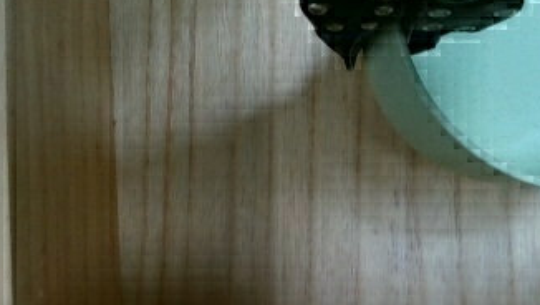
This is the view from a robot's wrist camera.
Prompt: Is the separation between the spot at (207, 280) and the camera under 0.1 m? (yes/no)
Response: no

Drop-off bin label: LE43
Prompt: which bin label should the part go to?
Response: LE43

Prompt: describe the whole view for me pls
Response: A light wooden surface with visible grain fills most of the frame, with a darker strip on the left and a soft shadow across it. At the top right there's a black part with metal screws or studs, next to a pale green rounded object that runs out of frame.

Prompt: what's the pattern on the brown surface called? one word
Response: Woodgrain

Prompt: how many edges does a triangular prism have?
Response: 9 edges

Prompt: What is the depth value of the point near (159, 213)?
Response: 0.231 m

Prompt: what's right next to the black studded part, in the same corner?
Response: a pale green rounded object

